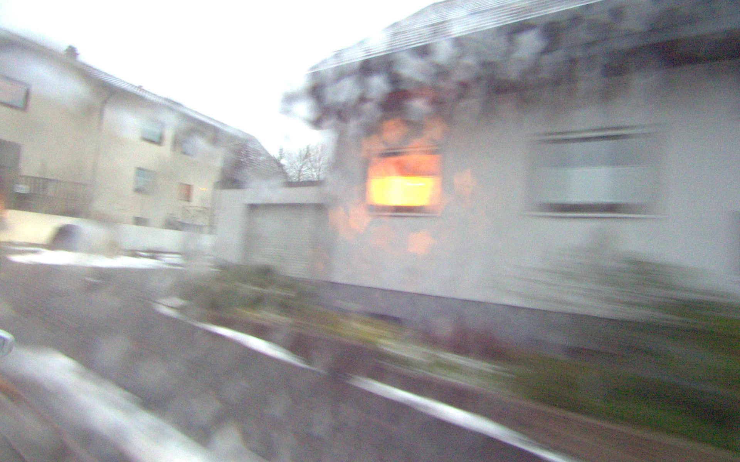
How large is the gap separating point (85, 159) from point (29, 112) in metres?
2.81

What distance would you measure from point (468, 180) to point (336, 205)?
2.33 m

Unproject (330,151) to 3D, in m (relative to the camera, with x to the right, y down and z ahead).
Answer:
(-0.74, -1.56, 6.86)

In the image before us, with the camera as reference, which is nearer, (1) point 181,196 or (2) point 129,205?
(2) point 129,205

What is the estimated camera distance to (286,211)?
11.7 m

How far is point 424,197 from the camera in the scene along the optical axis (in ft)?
19.7

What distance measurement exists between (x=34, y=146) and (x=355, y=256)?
788 inches

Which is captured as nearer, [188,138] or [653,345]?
[653,345]

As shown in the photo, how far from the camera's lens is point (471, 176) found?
5.47m

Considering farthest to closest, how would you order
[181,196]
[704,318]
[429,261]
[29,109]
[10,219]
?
[181,196]
[29,109]
[10,219]
[429,261]
[704,318]

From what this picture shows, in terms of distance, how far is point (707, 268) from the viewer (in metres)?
4.06

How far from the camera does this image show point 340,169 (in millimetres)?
6678

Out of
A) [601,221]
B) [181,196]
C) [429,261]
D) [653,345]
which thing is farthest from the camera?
[181,196]

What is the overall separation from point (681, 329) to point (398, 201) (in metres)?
4.11

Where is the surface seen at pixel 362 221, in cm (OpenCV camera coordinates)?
(-15, -32, 638)

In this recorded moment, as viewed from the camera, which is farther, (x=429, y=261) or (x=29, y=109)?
(x=29, y=109)

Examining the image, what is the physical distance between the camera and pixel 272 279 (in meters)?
6.18

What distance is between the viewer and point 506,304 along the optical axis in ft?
16.6

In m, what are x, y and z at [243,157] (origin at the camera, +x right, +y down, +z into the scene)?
(-10.06, -6.34, 29.71)

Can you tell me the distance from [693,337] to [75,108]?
25.0 m

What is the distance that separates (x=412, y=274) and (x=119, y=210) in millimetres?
19647

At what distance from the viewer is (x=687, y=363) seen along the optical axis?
4073 mm

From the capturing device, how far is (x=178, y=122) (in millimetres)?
23931
